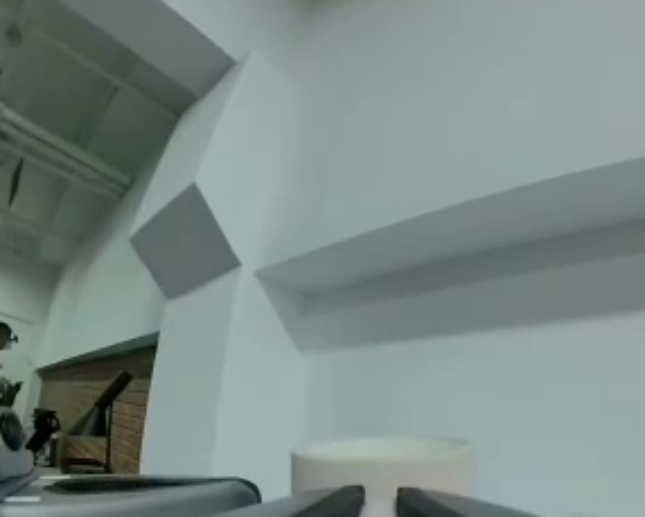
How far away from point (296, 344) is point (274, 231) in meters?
0.27

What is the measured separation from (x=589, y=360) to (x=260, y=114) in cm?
94.3

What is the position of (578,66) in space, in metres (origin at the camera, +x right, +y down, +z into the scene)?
(0.389, -0.332, 0.433)

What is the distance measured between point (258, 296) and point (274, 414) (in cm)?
26.1

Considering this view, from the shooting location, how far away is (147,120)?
2506 mm

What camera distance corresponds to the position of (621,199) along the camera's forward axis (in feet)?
1.27

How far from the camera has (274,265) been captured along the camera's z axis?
0.73 meters

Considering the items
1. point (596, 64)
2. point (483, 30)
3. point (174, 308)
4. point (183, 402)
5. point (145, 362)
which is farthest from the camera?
point (145, 362)

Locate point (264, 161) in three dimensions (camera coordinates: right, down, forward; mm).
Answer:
(-149, -249, 894)

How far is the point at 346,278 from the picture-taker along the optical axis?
2.488ft

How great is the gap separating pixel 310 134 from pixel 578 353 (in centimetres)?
76.8

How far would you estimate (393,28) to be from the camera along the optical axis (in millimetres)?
870

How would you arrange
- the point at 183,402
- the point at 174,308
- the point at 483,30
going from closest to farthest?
the point at 483,30, the point at 183,402, the point at 174,308

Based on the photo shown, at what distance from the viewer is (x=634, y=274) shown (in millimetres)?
388

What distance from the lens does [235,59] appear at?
1032 millimetres

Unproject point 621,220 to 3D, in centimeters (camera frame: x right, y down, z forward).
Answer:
(46.9, -8.4, 42.3)

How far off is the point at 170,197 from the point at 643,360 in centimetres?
98.7

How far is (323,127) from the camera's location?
2.759 feet

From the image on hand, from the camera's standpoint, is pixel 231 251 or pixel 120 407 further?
pixel 120 407

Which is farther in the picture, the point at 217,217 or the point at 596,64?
the point at 217,217

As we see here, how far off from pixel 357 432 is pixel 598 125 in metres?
0.66

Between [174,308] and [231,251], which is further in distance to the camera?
[174,308]

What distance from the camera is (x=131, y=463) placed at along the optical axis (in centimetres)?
128.3
